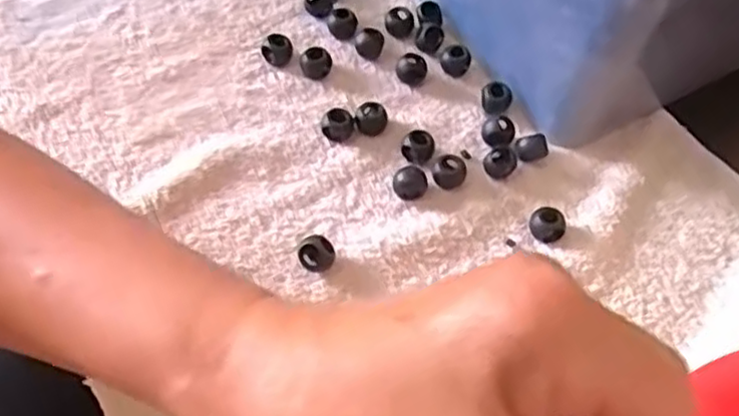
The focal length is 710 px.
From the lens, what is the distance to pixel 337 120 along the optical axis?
335 millimetres

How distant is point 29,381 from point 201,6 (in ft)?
0.827

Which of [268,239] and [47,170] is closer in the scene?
[47,170]

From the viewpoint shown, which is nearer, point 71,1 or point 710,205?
point 710,205

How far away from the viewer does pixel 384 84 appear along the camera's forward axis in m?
0.363

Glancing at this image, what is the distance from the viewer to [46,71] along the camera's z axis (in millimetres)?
349

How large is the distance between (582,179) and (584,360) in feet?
0.612

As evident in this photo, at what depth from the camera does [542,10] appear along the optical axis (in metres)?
0.305

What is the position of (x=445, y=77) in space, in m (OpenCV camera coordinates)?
(0.039, -0.067, 0.366)

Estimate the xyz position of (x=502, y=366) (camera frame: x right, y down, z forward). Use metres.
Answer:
(0.030, 0.036, 0.160)

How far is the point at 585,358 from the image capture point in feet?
0.534

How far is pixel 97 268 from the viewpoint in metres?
0.199

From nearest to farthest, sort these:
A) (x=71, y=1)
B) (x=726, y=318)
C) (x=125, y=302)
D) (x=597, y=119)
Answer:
(x=125, y=302) → (x=726, y=318) → (x=597, y=119) → (x=71, y=1)

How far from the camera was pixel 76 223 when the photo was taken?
214mm

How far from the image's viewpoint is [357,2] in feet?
1.281

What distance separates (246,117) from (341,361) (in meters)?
0.195

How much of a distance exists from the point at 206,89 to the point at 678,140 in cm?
23.7

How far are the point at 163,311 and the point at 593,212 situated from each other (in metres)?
0.209

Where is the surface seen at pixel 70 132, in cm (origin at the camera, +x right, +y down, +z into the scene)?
(-13.8, -3.5, 33.0)

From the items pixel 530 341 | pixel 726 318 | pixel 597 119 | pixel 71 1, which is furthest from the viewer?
pixel 71 1

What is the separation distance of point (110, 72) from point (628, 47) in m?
0.240

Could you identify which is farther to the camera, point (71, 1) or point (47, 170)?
point (71, 1)

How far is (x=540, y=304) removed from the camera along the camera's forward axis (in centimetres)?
16.1
